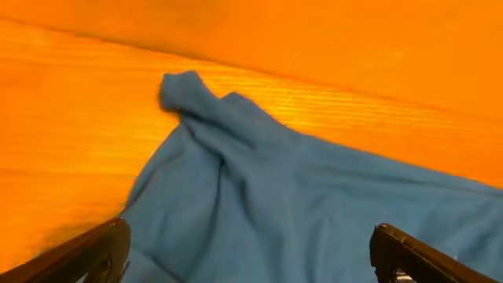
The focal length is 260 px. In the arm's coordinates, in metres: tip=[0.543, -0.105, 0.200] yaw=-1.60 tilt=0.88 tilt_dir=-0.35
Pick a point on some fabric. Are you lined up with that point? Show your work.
Fabric: at (261, 201)
Going straight down, the gripper lands at: (181, 236)
Error right in the image ≈ 0.087 m
Error up in the image ≈ 0.042 m
Image right, in the arm's axes = (cos(yaw), sin(yaw)) = (cos(-1.60), sin(-1.60)) = (-0.029, -1.000)
Image up, in the arm's axes = (-sin(yaw), cos(yaw)) = (1.000, -0.029)
Move = error right * image right + error up * image up = 0.087 * (-0.029, -1.000) + 0.042 * (1.000, -0.029) = (0.039, -0.088) m
Goal = tip + move = (0.543, -0.105) + (0.039, -0.088) = (0.582, -0.193) m
Distance to move = sqrt(0.039^2 + (-0.088)^2) = 0.096 m
Lined up (within 0.02 m)? 0.096 >= 0.02, so no
